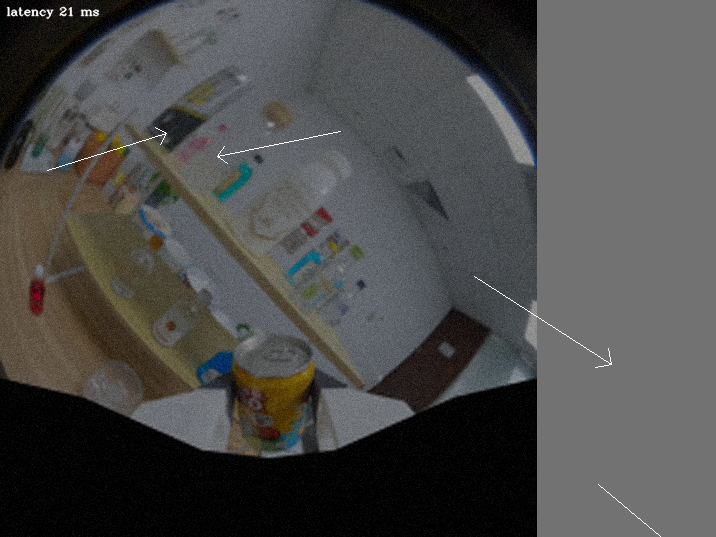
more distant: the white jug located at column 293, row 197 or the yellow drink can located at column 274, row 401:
The white jug
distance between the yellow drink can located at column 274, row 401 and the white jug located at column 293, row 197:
176 mm
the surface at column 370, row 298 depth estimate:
2141 mm
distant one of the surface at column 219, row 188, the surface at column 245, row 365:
The surface at column 219, row 188
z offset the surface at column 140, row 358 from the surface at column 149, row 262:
114 mm
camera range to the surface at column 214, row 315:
675 mm
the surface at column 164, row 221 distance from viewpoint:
661 mm
